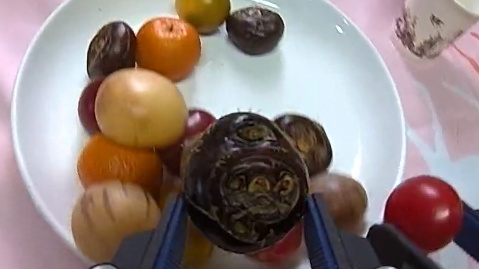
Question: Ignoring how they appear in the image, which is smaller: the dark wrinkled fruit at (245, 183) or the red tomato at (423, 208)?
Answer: red tomato

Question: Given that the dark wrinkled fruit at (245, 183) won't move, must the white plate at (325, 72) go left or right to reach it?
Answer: left

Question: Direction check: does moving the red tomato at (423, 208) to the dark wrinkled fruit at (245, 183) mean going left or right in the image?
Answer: left

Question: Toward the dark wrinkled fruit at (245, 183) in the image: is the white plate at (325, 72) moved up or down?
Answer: down

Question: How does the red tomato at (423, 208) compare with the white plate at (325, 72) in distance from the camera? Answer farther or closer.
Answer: closer

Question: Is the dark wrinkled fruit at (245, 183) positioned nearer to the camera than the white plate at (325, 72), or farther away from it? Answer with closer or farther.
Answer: closer

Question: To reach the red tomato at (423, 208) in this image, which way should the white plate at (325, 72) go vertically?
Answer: down

